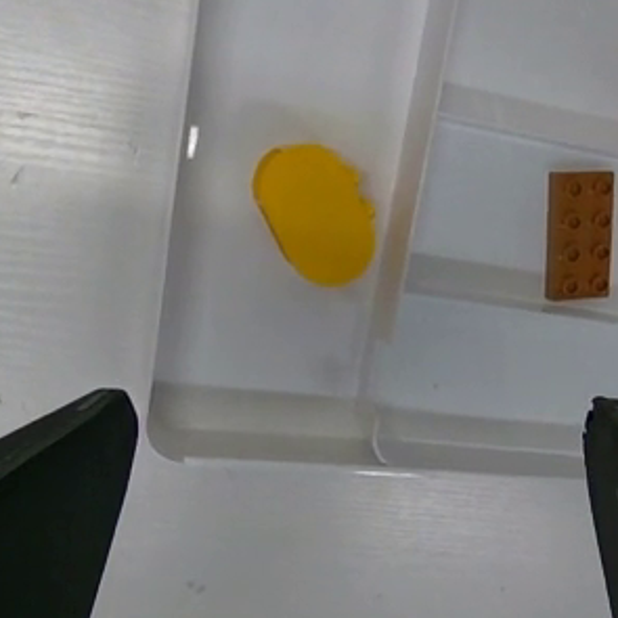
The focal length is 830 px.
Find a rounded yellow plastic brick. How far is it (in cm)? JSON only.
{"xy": [306, 191], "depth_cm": 34.6}
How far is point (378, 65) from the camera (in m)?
0.371
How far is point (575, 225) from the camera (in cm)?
40.3
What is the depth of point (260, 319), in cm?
38.4
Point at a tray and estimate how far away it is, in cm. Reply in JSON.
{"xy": [422, 9], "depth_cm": 37.1}
